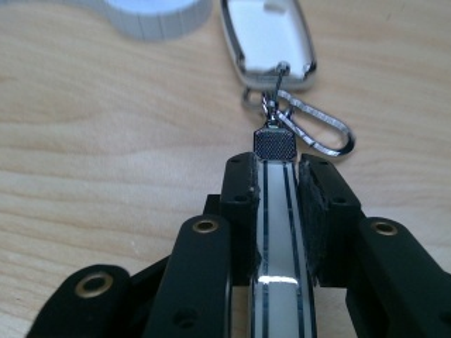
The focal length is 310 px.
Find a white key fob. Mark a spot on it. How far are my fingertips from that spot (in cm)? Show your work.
Where the fingertips would meet: at (275, 192), depth ≈ 11.2 cm
White key fob: at (268, 38), depth ≈ 15.2 cm
Forward = object depth − fingertip depth = 15.2 − 11.2 = 4.0 cm
Right of the fingertips ≈ 0.0 cm
Down from the fingertips ≈ -7.4 cm
Straight-line distance = √(forward² + right² + down²) = √(4.0² + 0.0² + (-7.4)²) = 8.4 cm
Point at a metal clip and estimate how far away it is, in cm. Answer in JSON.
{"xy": [319, 130], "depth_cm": 14.0}
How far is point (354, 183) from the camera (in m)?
0.13
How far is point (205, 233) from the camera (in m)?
0.07
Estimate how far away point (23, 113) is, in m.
0.14
